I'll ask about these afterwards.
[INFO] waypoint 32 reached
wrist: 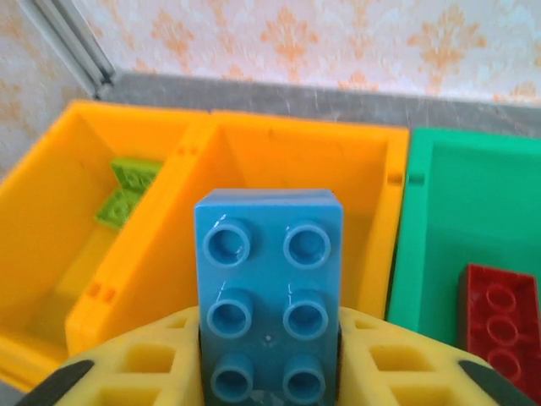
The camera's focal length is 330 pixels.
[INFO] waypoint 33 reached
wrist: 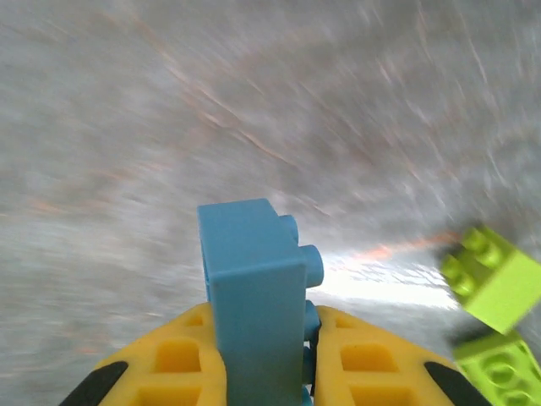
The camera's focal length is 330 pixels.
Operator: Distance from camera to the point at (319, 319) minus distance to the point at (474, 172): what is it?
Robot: -6.8 centimetres
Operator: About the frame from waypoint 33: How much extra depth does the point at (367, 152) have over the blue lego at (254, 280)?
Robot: 9.5 centimetres
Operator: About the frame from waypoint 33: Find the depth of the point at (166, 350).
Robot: 6.7 centimetres
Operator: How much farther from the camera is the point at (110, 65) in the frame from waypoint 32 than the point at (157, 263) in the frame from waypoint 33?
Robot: 25.5 centimetres
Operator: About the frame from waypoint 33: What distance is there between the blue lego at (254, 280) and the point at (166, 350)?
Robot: 2.5 centimetres
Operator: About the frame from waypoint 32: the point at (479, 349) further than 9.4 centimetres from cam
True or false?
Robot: True
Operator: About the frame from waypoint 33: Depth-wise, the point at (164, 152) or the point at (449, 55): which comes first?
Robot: The point at (449, 55)
